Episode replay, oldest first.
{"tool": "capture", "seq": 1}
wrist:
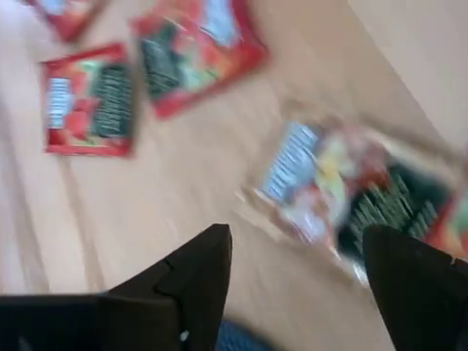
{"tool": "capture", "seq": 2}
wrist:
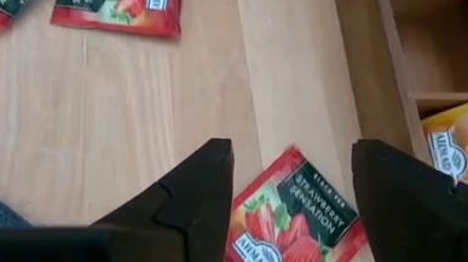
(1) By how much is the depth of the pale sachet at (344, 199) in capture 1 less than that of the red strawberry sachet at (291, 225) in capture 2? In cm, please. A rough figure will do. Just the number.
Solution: 7
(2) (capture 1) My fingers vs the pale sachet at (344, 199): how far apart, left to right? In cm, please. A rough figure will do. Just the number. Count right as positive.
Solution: 2
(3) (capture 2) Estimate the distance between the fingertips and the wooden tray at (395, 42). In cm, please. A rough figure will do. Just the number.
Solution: 13
